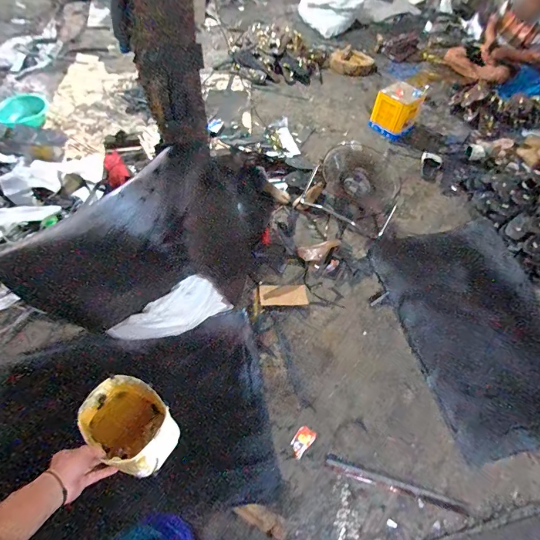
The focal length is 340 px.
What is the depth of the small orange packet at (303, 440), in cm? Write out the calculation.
Opposite edges: (314, 431), (294, 457)
Real size ≈ 12.2 cm
Size in the image = sqrt((314 - 294)^2 + (457 - 431)^2) = 33 px
Depth = focal length * real size / size in the image = 340 * 12.2 / 33 = 125.7 cm
